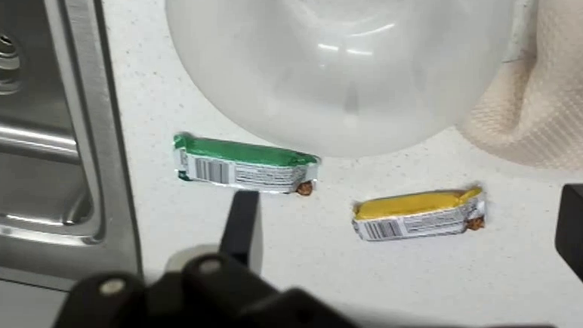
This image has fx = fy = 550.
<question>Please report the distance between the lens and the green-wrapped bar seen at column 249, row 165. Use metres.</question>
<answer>It's roughly 0.500 m from the lens.</answer>
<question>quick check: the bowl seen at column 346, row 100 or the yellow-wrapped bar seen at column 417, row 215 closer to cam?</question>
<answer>Closer: the bowl</answer>
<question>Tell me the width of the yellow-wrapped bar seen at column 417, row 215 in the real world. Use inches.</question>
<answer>1.7 in</answer>
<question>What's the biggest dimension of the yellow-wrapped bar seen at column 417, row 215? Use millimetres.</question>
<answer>About 121 mm, I think.</answer>
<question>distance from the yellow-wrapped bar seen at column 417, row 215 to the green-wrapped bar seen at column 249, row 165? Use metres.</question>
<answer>Just about 0.159 m.</answer>
